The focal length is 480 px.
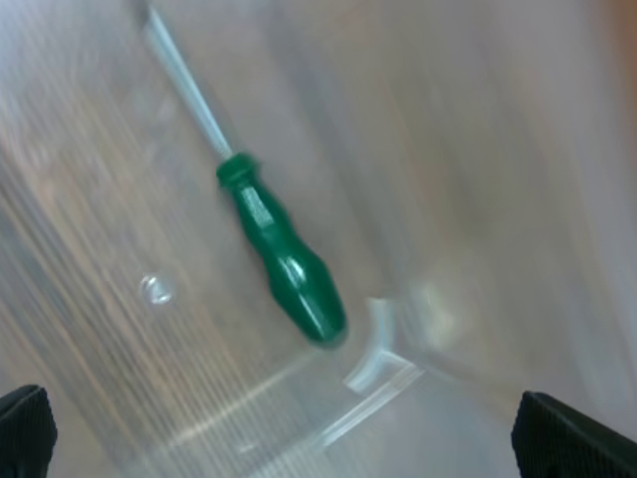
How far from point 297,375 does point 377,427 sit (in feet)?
0.149

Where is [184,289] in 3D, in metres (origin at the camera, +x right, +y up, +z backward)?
(-0.048, -0.018, -0.167)

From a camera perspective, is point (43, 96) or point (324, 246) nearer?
point (43, 96)

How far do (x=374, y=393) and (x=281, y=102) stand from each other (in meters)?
0.124

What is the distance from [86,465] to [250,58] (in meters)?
0.154

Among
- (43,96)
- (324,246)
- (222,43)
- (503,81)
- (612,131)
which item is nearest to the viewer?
(43,96)

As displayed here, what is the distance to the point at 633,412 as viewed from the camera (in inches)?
10.60

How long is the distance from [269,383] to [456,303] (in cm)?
9.0

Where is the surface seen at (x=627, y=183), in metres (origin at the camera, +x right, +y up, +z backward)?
(0.155, 0.028, -0.250)

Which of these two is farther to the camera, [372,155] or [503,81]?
[503,81]

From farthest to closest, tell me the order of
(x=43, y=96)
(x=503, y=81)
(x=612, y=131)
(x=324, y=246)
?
(x=612, y=131) > (x=503, y=81) > (x=324, y=246) > (x=43, y=96)

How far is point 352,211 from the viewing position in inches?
7.49

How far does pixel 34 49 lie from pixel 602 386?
295 millimetres

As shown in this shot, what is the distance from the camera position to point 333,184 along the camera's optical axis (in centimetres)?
18.6

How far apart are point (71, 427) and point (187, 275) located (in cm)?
6.4

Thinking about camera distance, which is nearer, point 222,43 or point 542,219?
point 222,43

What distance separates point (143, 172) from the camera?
0.518 feet

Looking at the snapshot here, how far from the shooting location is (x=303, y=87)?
178mm

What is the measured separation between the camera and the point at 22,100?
0.464 ft

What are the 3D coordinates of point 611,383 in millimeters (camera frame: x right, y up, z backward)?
(153, -75, -260)

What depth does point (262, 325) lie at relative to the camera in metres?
0.180

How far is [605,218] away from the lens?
247mm

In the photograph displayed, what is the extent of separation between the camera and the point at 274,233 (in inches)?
6.74
